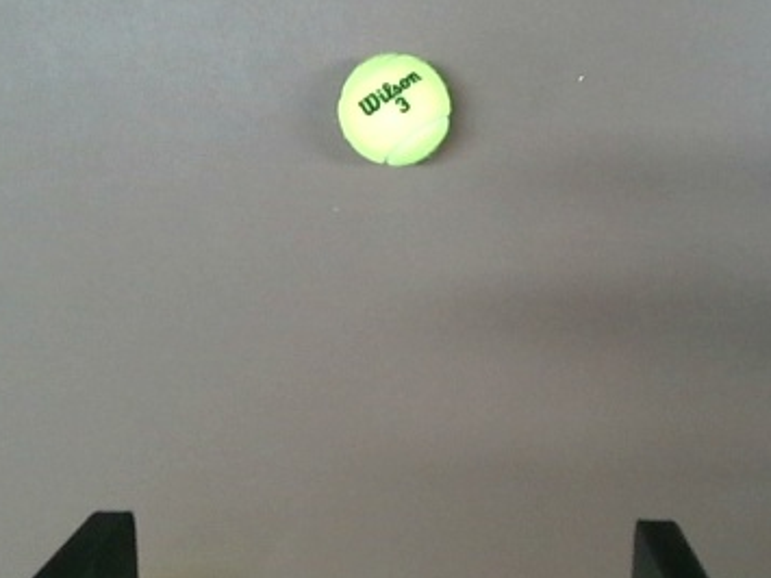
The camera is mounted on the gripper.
Operator: How long is a straight line from the fingertips to the tennis ball at (396, 103), in cm? Round it. Number only.
Robot: 36
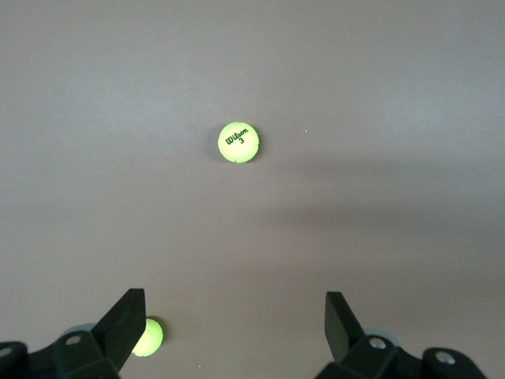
Operator: How long is a straight line from the fingertips to the tennis ball at (239, 140), in cm? Round it. Number only.
Robot: 36
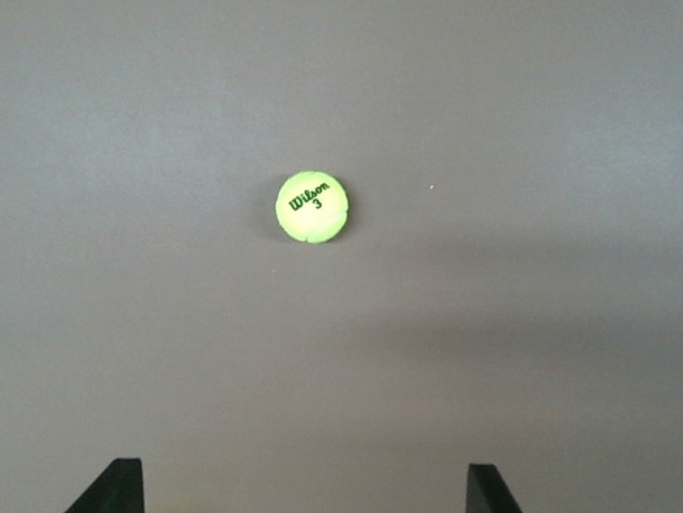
Operator: How long is a straight line from the fingertips to the tennis ball at (312, 203), in cm? Round it. Number only.
Robot: 37
